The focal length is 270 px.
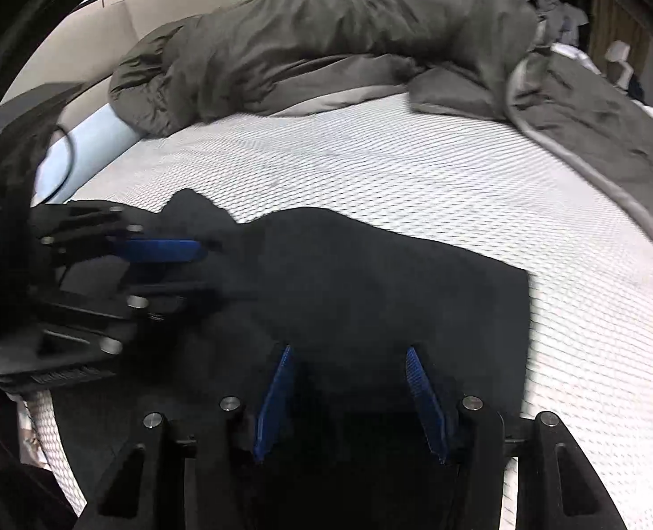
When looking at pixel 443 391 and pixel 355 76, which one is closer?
pixel 443 391

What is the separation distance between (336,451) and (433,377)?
57 mm

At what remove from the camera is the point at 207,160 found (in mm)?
351

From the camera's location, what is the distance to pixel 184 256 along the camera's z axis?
0.160 meters

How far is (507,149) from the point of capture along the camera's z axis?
11.72 inches

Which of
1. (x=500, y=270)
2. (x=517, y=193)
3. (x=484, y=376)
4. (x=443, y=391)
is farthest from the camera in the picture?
(x=517, y=193)

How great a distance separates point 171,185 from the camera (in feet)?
1.055

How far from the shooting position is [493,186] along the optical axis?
246 millimetres

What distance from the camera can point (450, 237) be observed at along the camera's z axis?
0.666ft

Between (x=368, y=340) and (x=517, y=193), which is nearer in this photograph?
(x=368, y=340)

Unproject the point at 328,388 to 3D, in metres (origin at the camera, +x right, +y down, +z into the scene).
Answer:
(0.000, 0.058, 0.121)

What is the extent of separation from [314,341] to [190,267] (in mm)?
99

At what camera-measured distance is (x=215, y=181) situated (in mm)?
306

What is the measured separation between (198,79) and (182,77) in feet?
0.143

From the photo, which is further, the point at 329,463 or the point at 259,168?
the point at 259,168

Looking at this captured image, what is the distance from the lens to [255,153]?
1.120 ft

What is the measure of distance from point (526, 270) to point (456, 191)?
10.9 centimetres

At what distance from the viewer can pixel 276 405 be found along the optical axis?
0.079 meters

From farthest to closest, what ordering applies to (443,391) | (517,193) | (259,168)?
(259,168) > (517,193) > (443,391)

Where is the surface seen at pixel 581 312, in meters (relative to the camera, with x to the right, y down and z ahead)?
(0.191, 0.032, 0.139)

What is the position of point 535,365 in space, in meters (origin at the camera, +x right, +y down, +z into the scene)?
(0.126, 0.059, 0.124)

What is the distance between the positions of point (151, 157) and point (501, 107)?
65.6 centimetres

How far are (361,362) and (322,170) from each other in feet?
0.724
